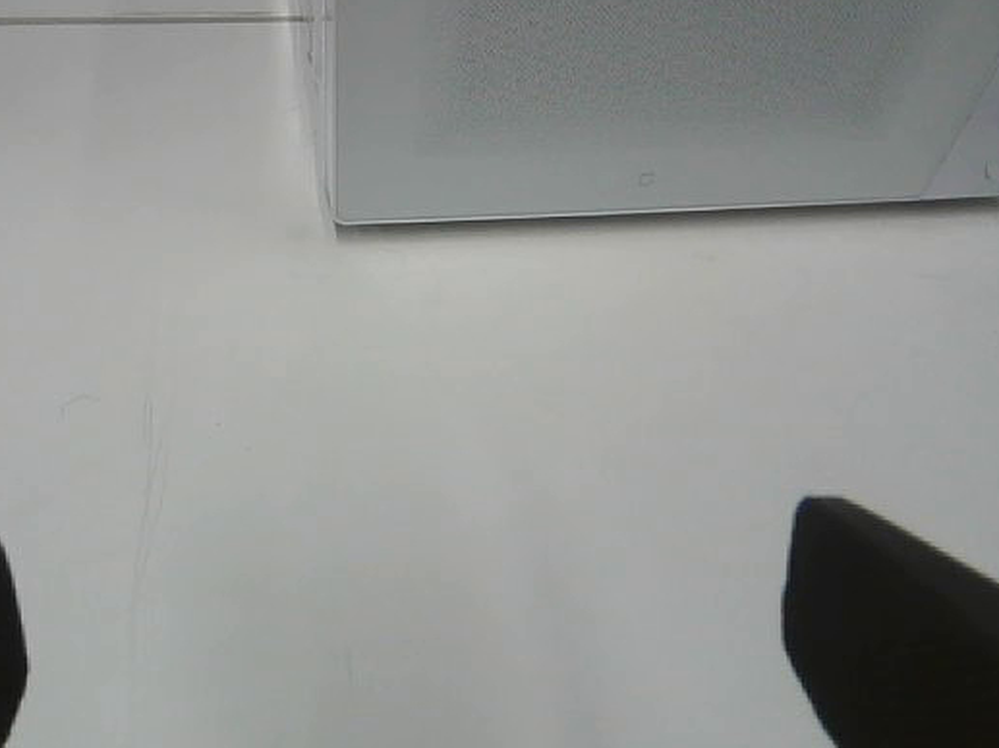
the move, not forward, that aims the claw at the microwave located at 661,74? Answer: 13.3 cm right; 3.1 cm up
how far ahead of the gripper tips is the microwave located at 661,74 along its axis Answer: about 39.2 cm
